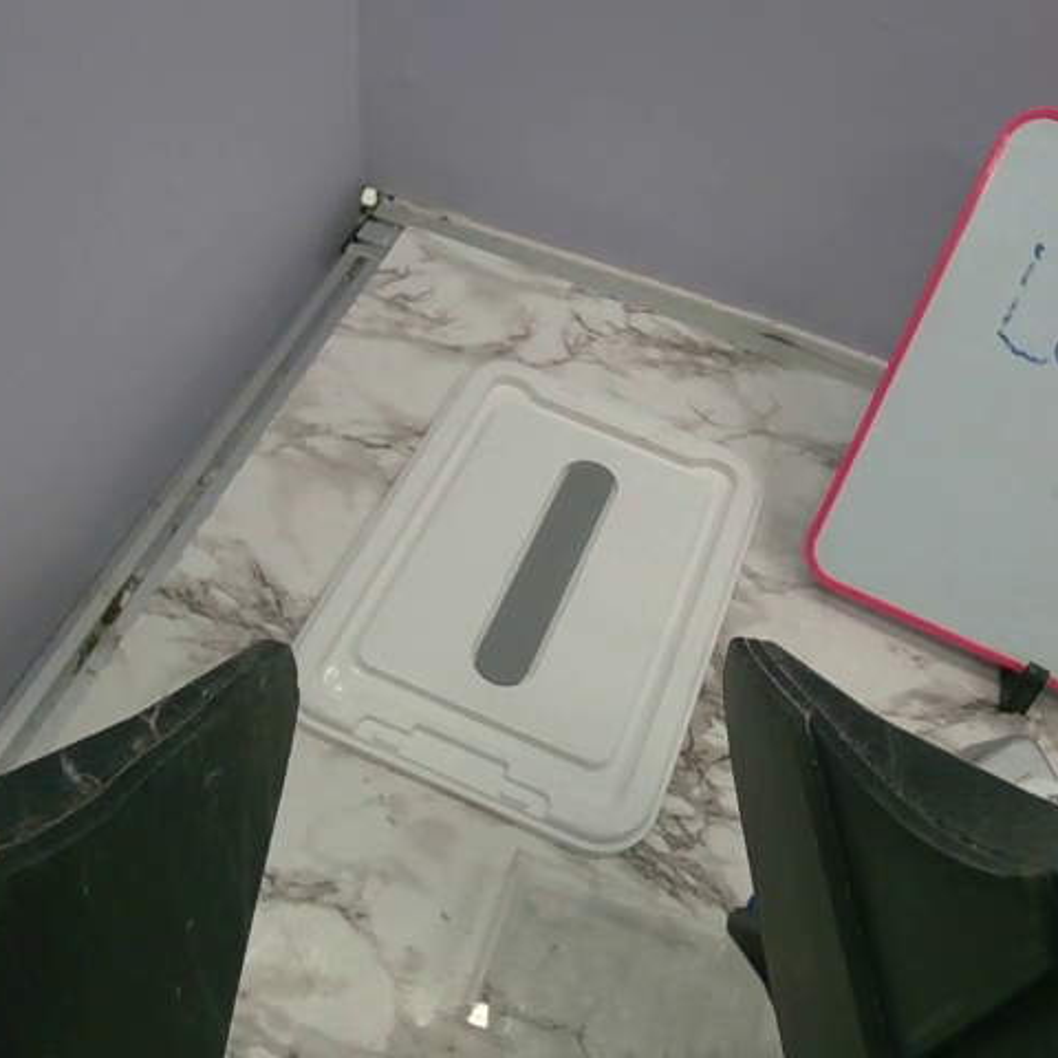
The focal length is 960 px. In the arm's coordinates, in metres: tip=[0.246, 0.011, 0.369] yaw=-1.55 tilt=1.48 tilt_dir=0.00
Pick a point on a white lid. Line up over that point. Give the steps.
White lid: at (503, 644)
Where the gripper would land: (417, 1018)
Offset right in the picture ≈ 0.033 m
Offset up in the picture ≈ 0.189 m
Picture right, in the arm's axes = (cos(yaw), sin(yaw)) = (cos(-1.55), sin(-1.55)) = (0.021, -1.000)
Picture up, in the arm's axes = (-sin(yaw), cos(yaw)) = (1.000, 0.021)
Move = offset right × picture right + offset up × picture up = 0.033 × (0.021, -1.000) + 0.189 × (1.000, 0.021) = (0.190, -0.029) m
Goal = tip + move = (0.246, 0.011) + (0.190, -0.029) = (0.436, -0.018) m
Distance to move = √(0.190² + (-0.029)²) = 0.192 m
Lined up before the move (within 0.02 m)? 0.192 ≥ 0.02, so no
